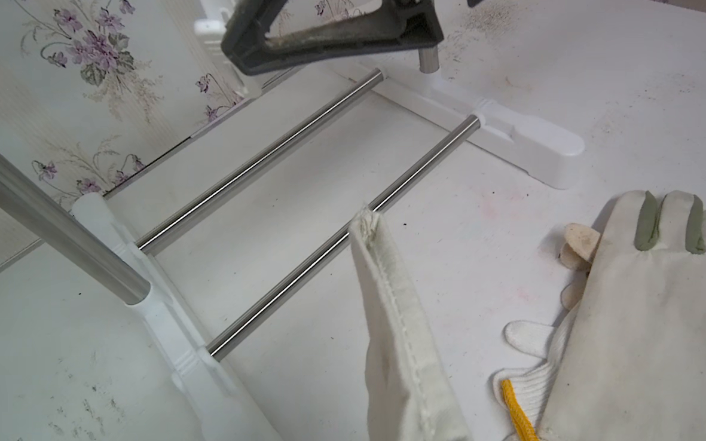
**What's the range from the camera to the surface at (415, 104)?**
It's roughly 51 cm from the lens.

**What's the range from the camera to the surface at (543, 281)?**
It's roughly 34 cm from the lens.

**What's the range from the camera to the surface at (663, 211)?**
It's roughly 32 cm from the lens.

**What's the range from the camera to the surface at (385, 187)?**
It's roughly 46 cm from the lens.

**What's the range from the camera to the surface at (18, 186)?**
It's roughly 25 cm from the lens.

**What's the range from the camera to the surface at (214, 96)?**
It's roughly 64 cm from the lens.

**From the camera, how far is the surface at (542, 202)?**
39 cm, roughly.

